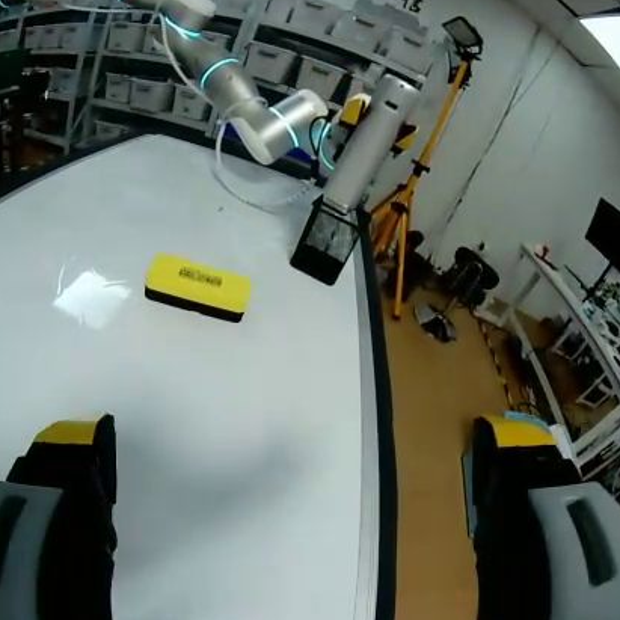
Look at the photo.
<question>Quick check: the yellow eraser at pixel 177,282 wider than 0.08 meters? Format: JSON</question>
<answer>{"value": false}</answer>
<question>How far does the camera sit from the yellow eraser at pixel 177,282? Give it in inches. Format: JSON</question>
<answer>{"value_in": 12.1}</answer>
